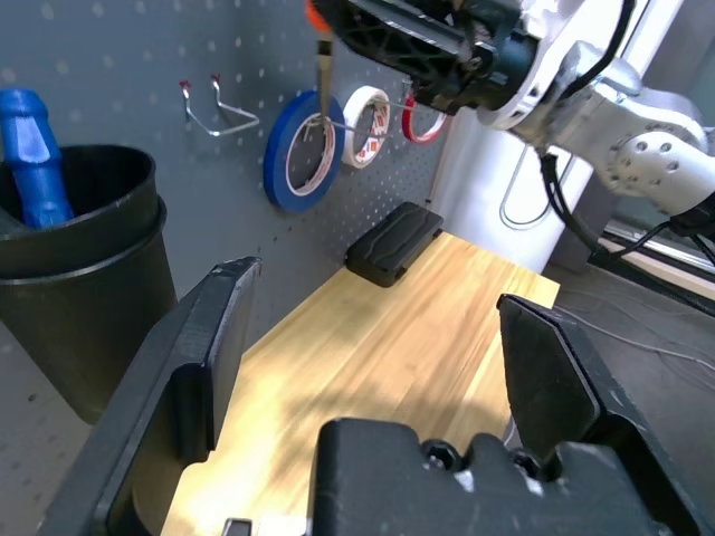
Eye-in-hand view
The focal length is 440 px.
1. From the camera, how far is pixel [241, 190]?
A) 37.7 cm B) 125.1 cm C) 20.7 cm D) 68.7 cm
A
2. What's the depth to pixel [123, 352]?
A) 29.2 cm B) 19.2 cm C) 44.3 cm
B
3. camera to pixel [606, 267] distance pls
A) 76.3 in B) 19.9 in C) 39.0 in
A
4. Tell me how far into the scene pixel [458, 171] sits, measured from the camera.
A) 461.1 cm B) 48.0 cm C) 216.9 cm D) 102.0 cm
D
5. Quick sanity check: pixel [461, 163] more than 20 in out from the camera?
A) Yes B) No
A
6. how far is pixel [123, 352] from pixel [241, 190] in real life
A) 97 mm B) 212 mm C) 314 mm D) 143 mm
B
